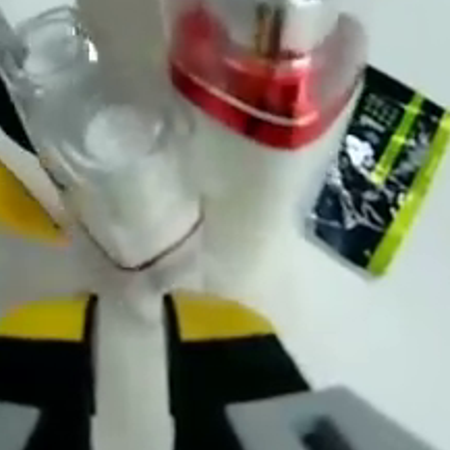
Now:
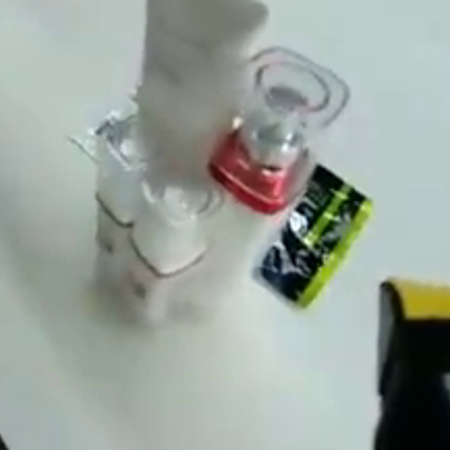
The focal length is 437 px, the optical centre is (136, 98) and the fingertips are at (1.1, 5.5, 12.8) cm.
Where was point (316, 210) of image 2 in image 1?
[383, 133]
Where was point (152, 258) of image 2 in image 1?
[107, 240]
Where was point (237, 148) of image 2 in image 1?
[211, 34]
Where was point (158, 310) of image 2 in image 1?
[150, 316]
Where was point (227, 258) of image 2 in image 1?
[237, 221]
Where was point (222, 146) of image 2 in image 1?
[184, 33]
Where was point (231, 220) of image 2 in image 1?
[219, 160]
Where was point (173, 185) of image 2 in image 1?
[100, 112]
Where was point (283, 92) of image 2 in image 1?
out of view
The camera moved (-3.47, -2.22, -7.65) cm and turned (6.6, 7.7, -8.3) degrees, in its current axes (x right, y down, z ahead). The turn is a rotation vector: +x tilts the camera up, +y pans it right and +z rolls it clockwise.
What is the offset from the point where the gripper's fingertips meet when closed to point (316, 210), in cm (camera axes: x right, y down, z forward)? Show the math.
Same point in image 1: (383, 133)
Lens distortion: too large to triangulate
Depth: about 29.8 cm
Right of the camera: about 13.4 cm
Down from the camera: about 8.4 cm
From the fingertips = (right, down, depth) - fingertips = (13.4, 8.4, 29.8) - (1.1, 5.5, 12.8) = (12.3, 2.9, 17.0) cm
If I closed now, would that point be between the fingertips? no
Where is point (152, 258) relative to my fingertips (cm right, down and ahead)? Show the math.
Same point in image 1: (107, 240)
Lens distortion: small
Corrected for the turn = (107, 240) rotated by (-6.6, -7.7, 8.3) degrees = (19, 291)
Parallax in x = 19 - 152 = -133 px
Pixels from centre = 19 - 136 = -117 px
Depth = (focal length * move right - pixels from centre * move ahead) / parallax = (437 * (-3.47) - (-117) * (-7.65)) / (-133) = (-1516.39 - 895.05) / (-133) = -2411.44 / (-133) = 18.1 cm
Right of the camera: about 0.7 cm
Down from the camera: about 7.0 cm
From the fingertips = (right, down, depth) - fingertips = (0.7, 7.0, 18.1) - (1.1, 5.5, 12.8) = (-0.4, 1.5, 5.3) cm
If I closed now, would that point be between the fingertips? no
